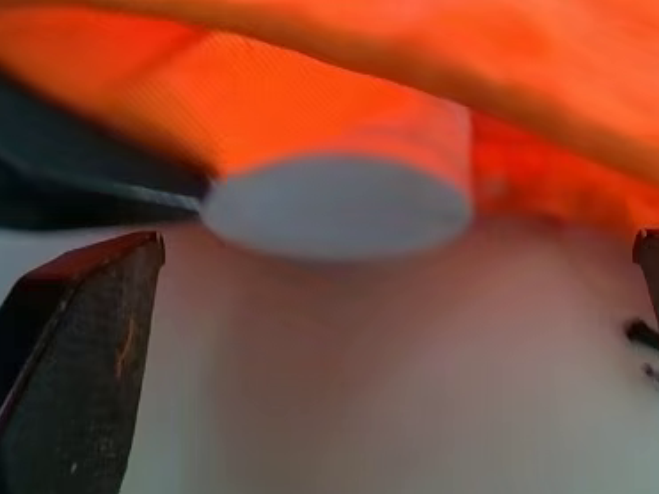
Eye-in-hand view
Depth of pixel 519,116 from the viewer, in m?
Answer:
0.067
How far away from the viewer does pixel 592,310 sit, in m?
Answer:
0.119
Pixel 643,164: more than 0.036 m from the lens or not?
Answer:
yes
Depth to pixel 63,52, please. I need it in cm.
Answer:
7.3
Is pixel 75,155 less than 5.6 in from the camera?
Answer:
yes
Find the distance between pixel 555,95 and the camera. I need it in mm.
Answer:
67
